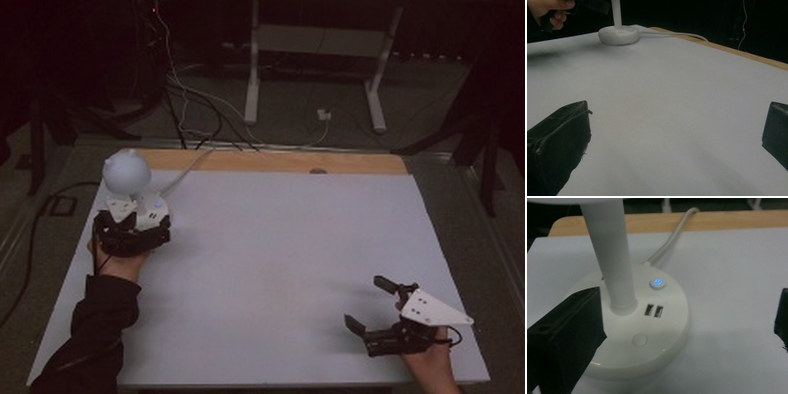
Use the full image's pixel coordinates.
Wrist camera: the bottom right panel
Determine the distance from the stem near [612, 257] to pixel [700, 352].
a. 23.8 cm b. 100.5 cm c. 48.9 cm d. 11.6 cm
d.
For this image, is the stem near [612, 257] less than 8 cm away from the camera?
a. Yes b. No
b.
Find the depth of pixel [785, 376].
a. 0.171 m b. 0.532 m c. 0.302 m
a.
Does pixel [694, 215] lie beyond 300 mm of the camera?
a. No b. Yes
b.
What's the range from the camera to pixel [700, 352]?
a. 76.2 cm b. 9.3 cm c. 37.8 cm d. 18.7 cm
d.
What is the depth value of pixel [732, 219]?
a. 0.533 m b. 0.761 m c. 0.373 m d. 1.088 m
c.
